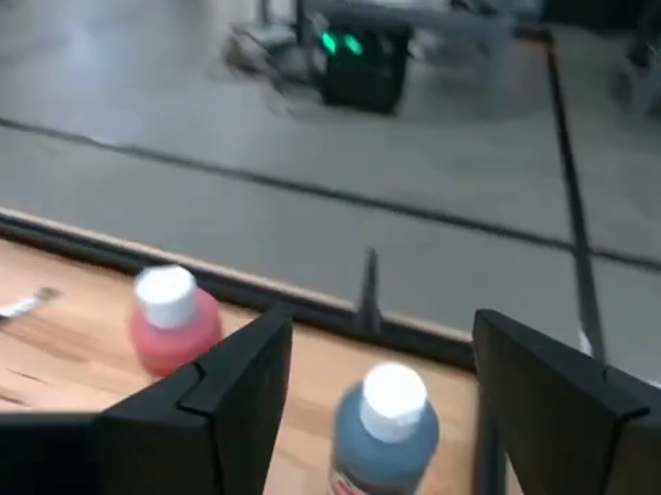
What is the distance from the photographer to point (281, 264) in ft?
5.79

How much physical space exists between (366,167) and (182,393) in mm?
2340

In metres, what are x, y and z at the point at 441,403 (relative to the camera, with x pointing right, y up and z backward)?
(0.092, -0.130, -0.369)

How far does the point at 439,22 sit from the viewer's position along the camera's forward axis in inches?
105.91

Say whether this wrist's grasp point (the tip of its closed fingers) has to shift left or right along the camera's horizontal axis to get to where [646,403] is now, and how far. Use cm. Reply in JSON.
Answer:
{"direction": "right", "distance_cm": 3.0}

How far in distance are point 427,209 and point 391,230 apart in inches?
9.65

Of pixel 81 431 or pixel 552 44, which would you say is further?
pixel 552 44

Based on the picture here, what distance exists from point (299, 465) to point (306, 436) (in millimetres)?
22

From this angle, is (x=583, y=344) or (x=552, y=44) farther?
(x=552, y=44)

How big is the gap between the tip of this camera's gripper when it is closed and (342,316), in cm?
31.5

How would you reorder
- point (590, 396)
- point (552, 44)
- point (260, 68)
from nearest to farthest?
point (590, 396) → point (260, 68) → point (552, 44)

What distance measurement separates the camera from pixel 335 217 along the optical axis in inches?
79.02

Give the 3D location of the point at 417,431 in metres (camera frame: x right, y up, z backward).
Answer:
(0.039, -0.081, -0.195)

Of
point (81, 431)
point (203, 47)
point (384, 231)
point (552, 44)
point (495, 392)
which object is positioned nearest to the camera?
point (81, 431)

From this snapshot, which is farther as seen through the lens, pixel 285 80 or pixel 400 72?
pixel 285 80

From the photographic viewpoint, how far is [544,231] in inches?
78.13

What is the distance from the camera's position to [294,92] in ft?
10.01

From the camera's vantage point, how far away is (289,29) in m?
3.56

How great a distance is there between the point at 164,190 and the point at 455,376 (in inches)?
77.92

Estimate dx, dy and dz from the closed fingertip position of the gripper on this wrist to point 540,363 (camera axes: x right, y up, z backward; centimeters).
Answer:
(2.2, -0.1, 3.5)

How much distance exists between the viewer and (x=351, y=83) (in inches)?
107.95

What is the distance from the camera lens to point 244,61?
130.59 inches

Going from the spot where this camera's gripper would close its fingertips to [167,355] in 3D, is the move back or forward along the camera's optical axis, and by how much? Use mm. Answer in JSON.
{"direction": "forward", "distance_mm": 131}

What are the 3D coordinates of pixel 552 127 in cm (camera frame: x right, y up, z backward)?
(142.1, 76.9, -281.4)

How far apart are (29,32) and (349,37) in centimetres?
291.6

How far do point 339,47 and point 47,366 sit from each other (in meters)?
2.60

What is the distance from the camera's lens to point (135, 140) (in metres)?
2.48
